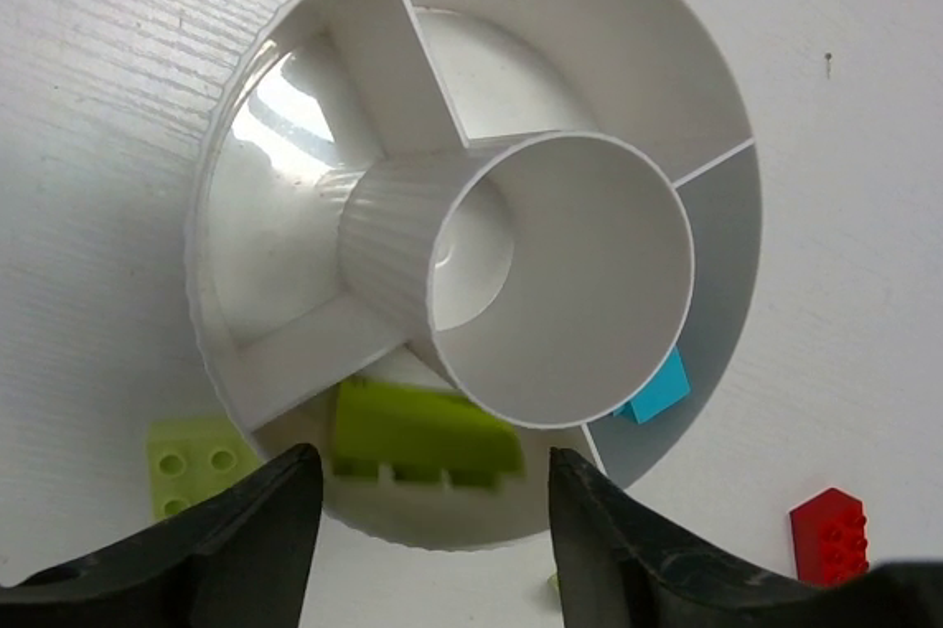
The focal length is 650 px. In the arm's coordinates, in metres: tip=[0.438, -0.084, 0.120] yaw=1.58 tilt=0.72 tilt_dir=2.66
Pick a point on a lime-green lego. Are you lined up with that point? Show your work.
Lime-green lego: at (198, 457)
Spot straight below the gripper: (338, 365)
Gap right in the picture ≈ -0.051 m
Gap up in the picture ≈ -0.023 m
Picture right, in the arm's axes = (cos(yaw), sin(yaw)) = (cos(1.58), sin(1.58)) = (-0.009, 1.000)
Picture up, in the arm's axes = (-sin(yaw), cos(yaw)) = (-1.000, -0.009)
Move = gap right * picture right + gap up * picture up = -0.051 * (-0.009, 1.000) + (-0.023) * (-1.000, -0.009) = (0.023, -0.051) m
Target = tip + move = (0.438, -0.084) + (0.023, -0.051) = (0.461, -0.135) m
Length of the move = sqrt(0.023^2 + (-0.051)^2) = 0.056 m
Lined up (within 0.02 m)? 0.056 >= 0.02, so no
